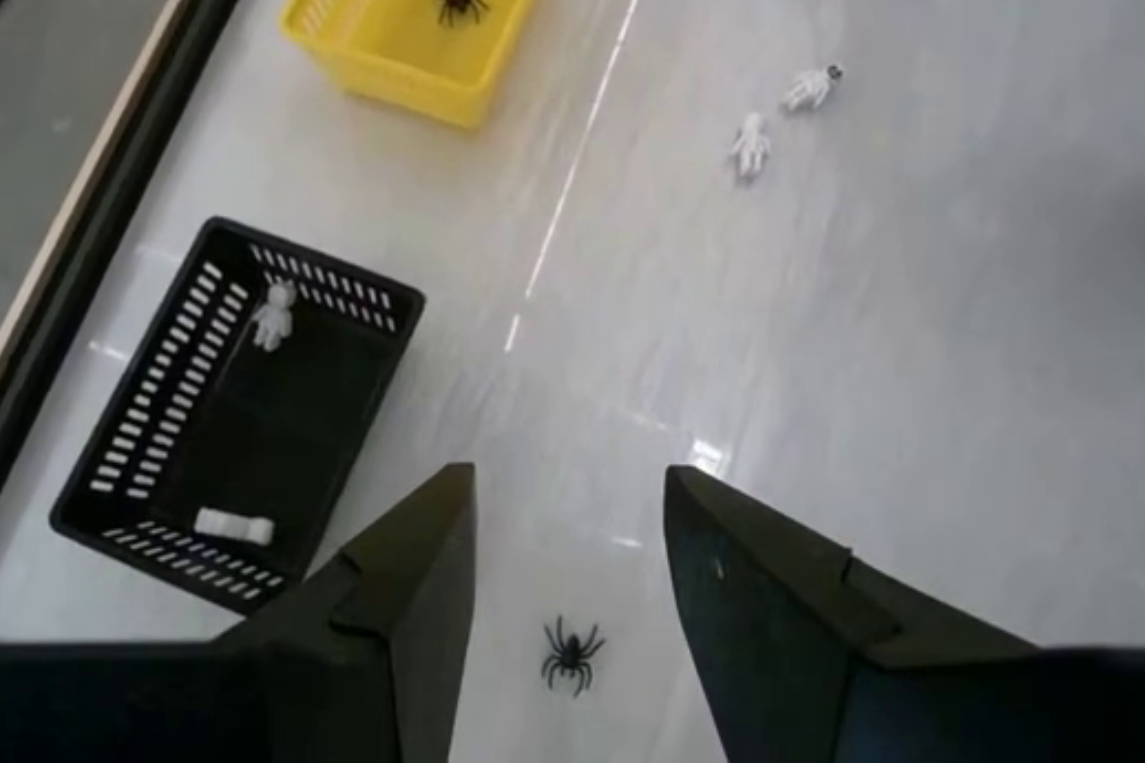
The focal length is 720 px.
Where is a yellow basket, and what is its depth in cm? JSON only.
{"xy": [425, 32], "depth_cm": 41.7}
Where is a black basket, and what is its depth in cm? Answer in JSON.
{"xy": [237, 410], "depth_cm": 36.3}
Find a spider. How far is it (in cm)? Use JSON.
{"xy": [566, 653], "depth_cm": 33.6}
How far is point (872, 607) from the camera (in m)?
0.064
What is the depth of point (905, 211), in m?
0.384
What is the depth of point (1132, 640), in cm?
33.0
